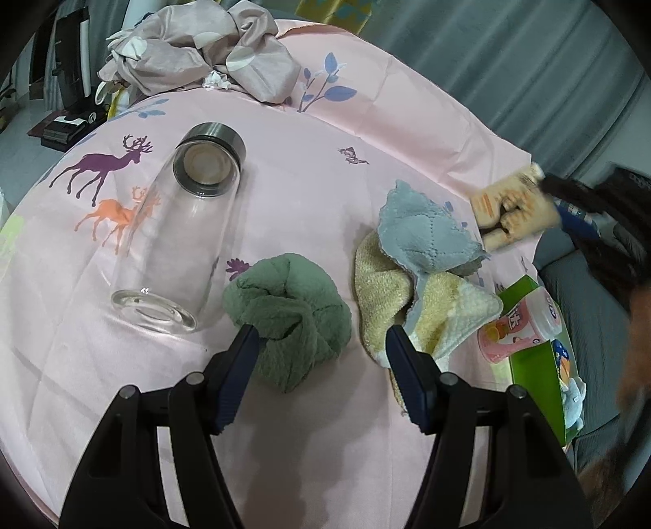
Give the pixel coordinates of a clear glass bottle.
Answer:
(179, 240)

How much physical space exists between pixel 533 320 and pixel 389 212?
7.92 inches

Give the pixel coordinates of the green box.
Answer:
(537,366)

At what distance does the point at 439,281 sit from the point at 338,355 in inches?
5.06

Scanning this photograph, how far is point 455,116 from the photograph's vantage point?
1.481 feet

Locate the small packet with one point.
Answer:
[509,212]

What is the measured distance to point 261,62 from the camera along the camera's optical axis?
0.31 meters

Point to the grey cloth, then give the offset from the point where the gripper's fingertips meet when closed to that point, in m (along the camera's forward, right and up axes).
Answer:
[423,232], offset (0.059, 0.079, 0.062)

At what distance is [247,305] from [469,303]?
0.657 feet

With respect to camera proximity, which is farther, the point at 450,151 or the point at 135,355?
the point at 450,151

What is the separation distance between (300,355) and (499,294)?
1.165 ft

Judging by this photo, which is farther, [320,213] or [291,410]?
[320,213]

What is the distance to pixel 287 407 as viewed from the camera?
0.14 metres

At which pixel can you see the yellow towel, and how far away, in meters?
(383, 297), 0.184 meters

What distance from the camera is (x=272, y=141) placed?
0.971 ft

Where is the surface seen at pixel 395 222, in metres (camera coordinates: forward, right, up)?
(0.190, 0.055, 0.035)

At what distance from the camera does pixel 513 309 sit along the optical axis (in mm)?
233

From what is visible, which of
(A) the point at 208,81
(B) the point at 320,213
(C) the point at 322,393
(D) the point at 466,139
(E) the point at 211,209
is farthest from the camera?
(D) the point at 466,139

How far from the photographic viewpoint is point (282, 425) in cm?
13.1

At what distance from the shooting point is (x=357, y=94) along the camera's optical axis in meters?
0.42

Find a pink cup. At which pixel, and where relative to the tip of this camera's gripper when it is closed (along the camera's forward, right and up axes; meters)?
[521, 322], offset (0.080, 0.218, -0.027)

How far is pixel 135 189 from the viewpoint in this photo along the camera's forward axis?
16.7 cm

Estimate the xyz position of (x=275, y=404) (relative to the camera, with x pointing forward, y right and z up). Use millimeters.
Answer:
(137, -32, -86)
